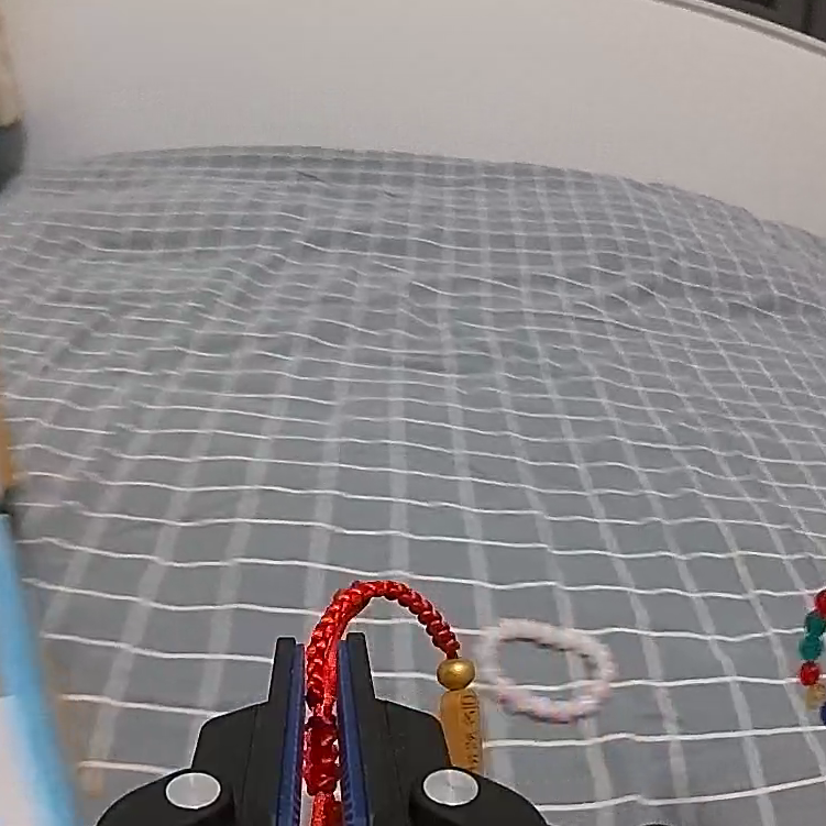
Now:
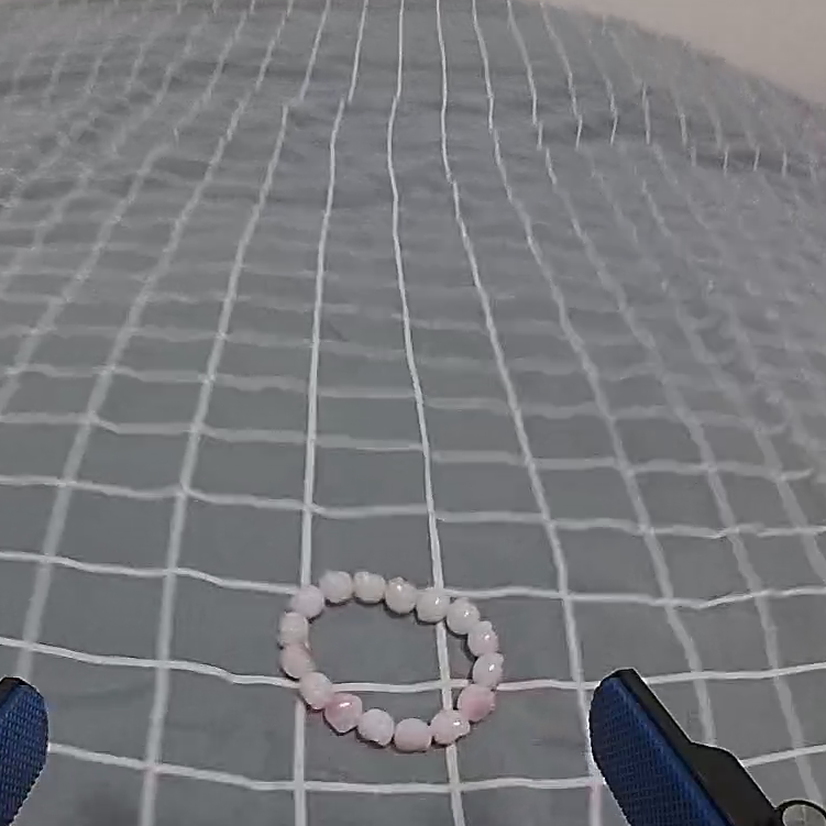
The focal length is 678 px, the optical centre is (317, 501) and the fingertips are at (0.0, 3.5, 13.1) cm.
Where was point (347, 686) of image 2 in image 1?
[520, 686]
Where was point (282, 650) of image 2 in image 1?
[478, 666]
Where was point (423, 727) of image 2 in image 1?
[569, 706]
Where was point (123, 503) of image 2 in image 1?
[358, 579]
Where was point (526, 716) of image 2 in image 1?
[630, 701]
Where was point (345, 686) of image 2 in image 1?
[519, 686]
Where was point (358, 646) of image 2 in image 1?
[522, 664]
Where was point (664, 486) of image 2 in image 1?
[705, 567]
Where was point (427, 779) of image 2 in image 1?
[573, 738]
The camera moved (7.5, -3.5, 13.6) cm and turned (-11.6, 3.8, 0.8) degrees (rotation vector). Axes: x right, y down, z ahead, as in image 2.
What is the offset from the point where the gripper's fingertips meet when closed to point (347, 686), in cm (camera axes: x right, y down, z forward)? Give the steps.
In image 1: (520, 686)
Lens distortion: too large to triangulate
Depth by eye ~ 21.9 cm
Right of the camera = (x - centre x) * depth / focal length = (347 - 317) * 21.9 / 678 = 1.0 cm
Down from the camera = (y - centre y) * depth / focal length = (686 - 501) * 21.9 / 678 = 6.0 cm
From the fingertips = (right, down, depth) - fingertips = (1.0, 6.0, 21.9) - (0.0, 3.5, 13.1) = (1.0, 2.5, 8.8) cm
Is that point where the fingertips would close? no
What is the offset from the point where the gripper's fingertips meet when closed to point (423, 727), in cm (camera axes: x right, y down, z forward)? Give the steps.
In image 1: (569, 706)
Lens distortion: too large to triangulate
Depth by eye ~ 20.5 cm
Right of the camera ~ 3.4 cm
Down from the camera ~ 7.2 cm
From the fingertips = (right, down, depth) - fingertips = (3.4, 7.2, 20.5) - (0.0, 3.5, 13.1) = (3.4, 3.7, 7.4) cm
Is that point where the fingertips would close? no
